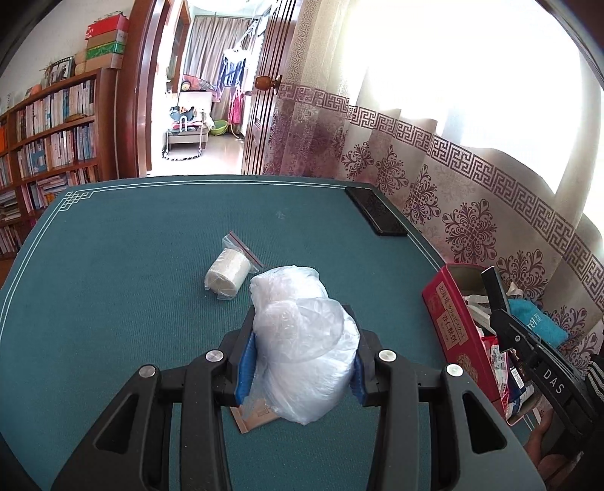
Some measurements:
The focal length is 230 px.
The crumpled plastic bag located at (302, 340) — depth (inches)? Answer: 3.3
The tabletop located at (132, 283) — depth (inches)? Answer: 8.3
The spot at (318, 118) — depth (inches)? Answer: 20.5
